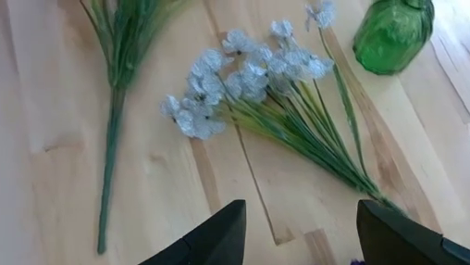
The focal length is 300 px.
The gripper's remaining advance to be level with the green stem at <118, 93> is 7.3 in.
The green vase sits 9.0 in from the gripper's fingertips.
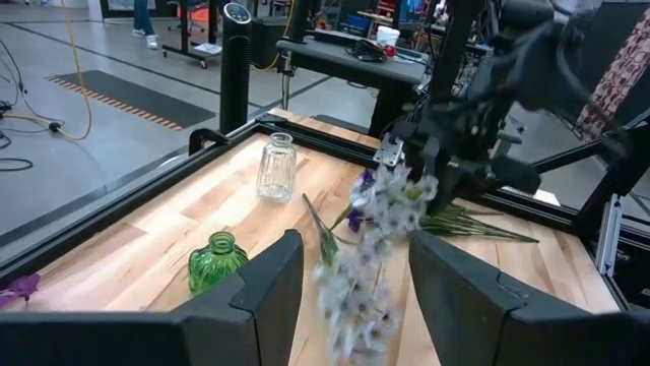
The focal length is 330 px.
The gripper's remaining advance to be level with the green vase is 8.0 in.
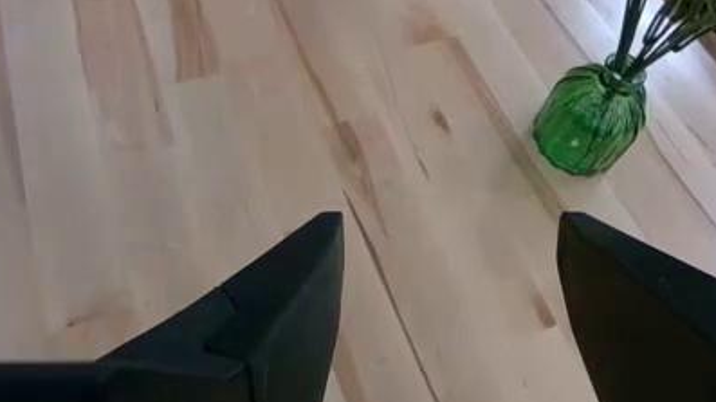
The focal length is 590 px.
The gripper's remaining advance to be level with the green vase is 10.2 in.
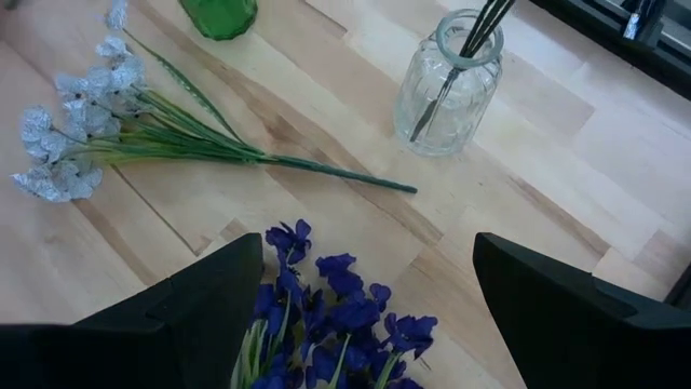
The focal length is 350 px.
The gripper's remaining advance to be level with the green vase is 9.5 in.
